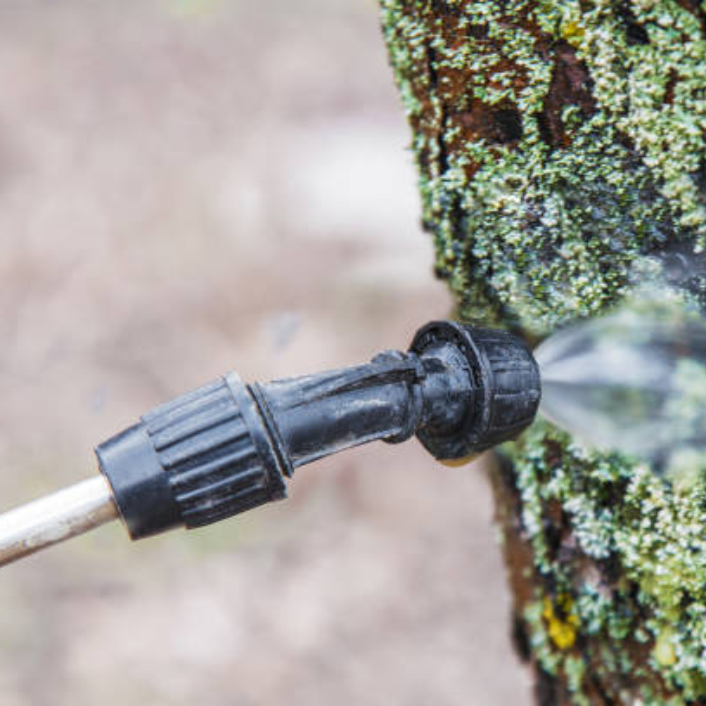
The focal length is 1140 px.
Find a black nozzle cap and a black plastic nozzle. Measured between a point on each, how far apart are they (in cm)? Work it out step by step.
Black nozzle cap: at (194, 461), depth: about 20.9 cm
Black plastic nozzle: at (317, 423), depth: about 21.7 cm
Difference across the image: about 2.2 cm
Depth difference = 21.7 - 20.9 = 0.8 cm
Total distance = sqrt(difference across the image^2 + depth difference^2) = sqrt(2.2^2 + 0.8^2) = 2.3 cm
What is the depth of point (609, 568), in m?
0.262
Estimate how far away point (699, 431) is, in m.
0.236
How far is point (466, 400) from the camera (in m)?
0.229
